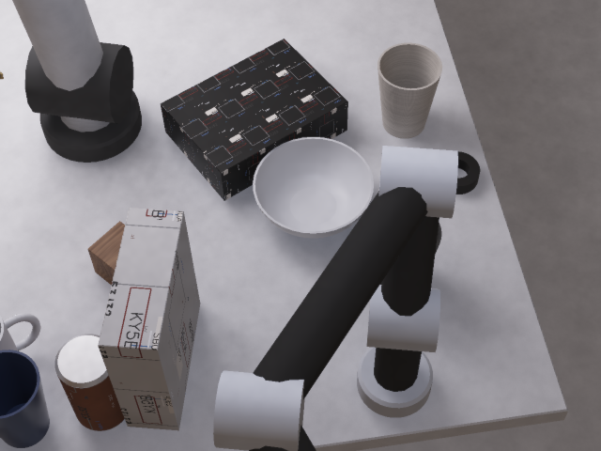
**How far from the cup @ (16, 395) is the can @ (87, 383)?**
0.15 metres.

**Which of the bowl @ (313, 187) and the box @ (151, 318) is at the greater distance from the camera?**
The bowl.

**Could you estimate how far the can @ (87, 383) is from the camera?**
1.10 metres.

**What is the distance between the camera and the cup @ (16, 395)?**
1.20 metres.

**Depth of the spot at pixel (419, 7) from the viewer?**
1.59 metres.

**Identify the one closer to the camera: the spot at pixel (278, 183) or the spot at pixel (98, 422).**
The spot at pixel (98, 422).

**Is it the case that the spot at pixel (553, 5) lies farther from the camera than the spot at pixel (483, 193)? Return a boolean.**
True

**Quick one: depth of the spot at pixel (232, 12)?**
1.59 metres.

